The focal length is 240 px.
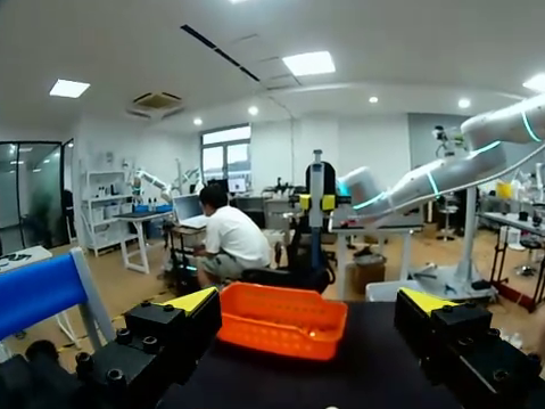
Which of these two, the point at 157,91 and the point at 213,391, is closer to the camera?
the point at 213,391

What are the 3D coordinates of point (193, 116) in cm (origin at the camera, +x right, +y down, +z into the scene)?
(-168.6, -180.5, 464.9)

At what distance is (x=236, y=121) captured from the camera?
5.359 meters

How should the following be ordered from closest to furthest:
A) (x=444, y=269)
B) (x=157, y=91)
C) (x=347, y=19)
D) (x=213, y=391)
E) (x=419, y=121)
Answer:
(x=213, y=391) → (x=347, y=19) → (x=444, y=269) → (x=157, y=91) → (x=419, y=121)

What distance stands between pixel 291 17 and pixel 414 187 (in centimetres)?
212.2

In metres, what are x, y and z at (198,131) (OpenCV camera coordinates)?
(-2.020, -1.920, 6.071)

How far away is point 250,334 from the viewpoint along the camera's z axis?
1.437 ft

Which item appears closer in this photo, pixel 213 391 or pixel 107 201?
pixel 213 391

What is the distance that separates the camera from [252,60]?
106.17 inches

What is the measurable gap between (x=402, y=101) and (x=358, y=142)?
1.346 metres

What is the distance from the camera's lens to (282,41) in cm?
224.2

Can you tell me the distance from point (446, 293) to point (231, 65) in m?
3.514

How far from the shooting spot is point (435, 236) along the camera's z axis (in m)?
3.638

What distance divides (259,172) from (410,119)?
3.666 meters

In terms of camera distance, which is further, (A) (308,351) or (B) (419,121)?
(B) (419,121)

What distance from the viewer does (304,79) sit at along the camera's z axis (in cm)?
334.3

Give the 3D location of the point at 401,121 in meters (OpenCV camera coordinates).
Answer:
(2.743, -1.831, 4.492)

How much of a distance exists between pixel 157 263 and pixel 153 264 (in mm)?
74

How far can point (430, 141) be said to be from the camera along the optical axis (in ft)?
14.133

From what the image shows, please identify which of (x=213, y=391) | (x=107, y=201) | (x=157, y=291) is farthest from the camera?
(x=107, y=201)

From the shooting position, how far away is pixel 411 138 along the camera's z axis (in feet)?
14.649

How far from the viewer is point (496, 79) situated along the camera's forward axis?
2.023m

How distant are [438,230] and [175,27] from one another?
16.432 ft
